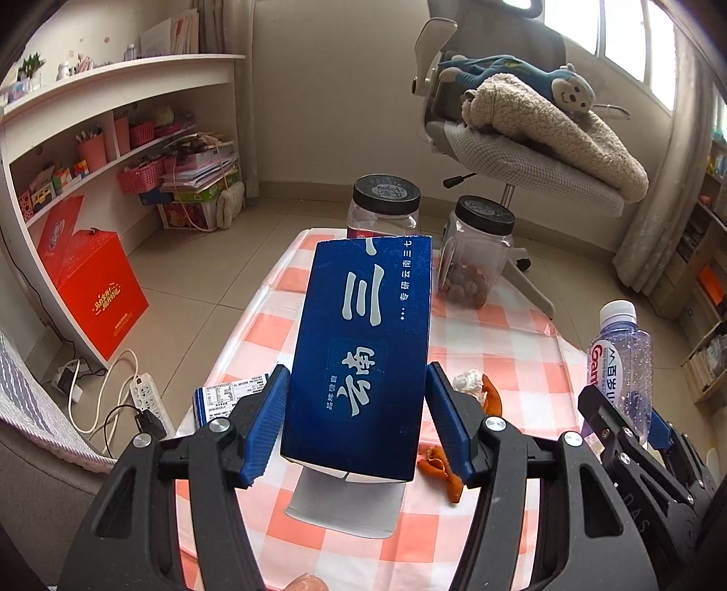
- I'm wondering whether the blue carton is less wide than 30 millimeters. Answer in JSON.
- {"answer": false}
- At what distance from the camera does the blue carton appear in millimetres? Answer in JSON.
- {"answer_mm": 101}
